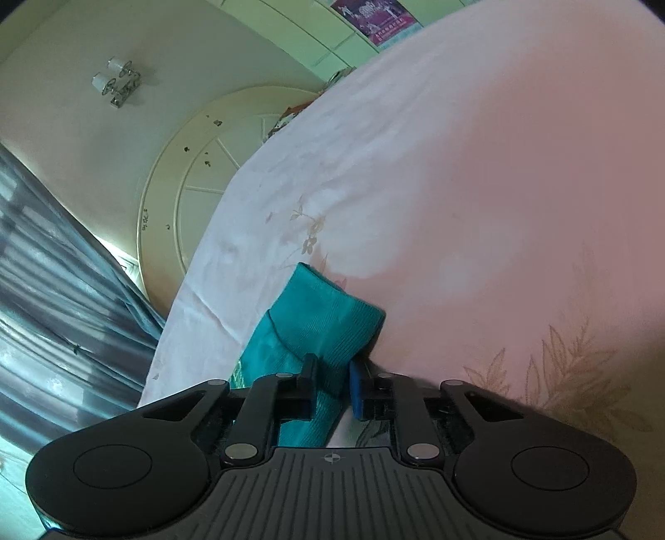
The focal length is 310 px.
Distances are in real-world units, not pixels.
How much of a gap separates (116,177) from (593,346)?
1.87 metres

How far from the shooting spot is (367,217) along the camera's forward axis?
0.19m

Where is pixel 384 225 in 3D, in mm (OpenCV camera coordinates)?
(29, -35, 173)

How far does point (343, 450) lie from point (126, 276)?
5.438 ft

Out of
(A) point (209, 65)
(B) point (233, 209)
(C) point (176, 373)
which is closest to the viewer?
(C) point (176, 373)

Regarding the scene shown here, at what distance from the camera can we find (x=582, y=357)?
0.230ft

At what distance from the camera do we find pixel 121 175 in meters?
1.32

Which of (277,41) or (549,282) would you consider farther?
(277,41)

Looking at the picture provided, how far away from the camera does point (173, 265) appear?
1.51m

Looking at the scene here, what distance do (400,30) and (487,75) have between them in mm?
1885

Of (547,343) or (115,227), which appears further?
(115,227)

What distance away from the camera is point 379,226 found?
17.7cm

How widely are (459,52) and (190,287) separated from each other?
548 millimetres

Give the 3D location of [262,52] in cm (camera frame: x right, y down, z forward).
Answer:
(-52.4, -171.6, 174.4)

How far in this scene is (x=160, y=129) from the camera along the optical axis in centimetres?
141.9

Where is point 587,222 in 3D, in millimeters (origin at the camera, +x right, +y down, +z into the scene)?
(92, -24, 83)

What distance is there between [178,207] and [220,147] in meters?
0.45

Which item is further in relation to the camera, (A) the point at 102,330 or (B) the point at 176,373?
(A) the point at 102,330

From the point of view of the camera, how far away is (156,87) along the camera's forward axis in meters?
1.37

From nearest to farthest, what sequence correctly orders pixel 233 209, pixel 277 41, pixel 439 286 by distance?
1. pixel 439 286
2. pixel 233 209
3. pixel 277 41

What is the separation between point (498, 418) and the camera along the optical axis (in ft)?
0.23

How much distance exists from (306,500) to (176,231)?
173.3cm

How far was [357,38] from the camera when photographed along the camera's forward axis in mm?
1583
